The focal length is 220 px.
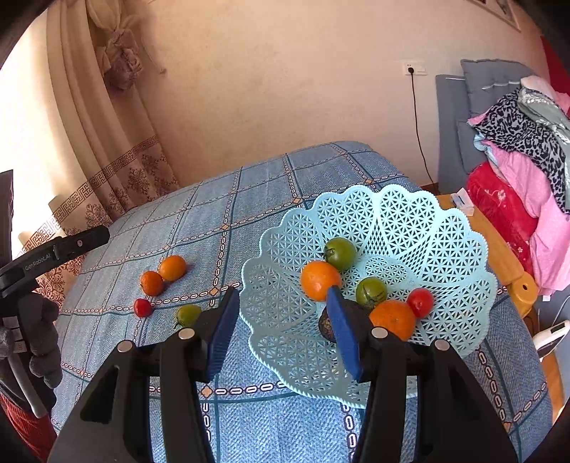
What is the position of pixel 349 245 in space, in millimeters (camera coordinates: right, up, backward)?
(66, -10, -209)

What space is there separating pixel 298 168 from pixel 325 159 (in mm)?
66

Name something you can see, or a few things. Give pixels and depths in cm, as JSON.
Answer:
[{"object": "glossy plastic lattice basket", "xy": [402, 220], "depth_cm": 21.0}]

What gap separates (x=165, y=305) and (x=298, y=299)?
191 mm

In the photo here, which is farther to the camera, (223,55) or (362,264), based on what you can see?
(223,55)

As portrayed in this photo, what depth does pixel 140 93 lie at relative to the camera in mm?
832

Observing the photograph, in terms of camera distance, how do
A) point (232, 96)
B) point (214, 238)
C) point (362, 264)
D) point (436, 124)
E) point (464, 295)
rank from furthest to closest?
point (436, 124) > point (232, 96) > point (214, 238) > point (362, 264) > point (464, 295)

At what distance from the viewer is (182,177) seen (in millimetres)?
1193

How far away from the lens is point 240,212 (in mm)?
377

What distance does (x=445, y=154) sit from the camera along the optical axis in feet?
3.517

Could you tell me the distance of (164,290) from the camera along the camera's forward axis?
0.284 metres

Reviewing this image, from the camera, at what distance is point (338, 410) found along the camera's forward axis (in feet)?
0.404

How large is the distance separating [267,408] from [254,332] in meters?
0.076

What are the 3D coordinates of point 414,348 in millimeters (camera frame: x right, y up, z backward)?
(53, -46, -67)

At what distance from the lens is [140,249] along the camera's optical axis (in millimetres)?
382

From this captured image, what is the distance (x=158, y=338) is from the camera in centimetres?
22.2

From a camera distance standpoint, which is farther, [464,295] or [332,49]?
[332,49]

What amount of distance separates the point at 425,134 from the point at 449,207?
0.595 metres
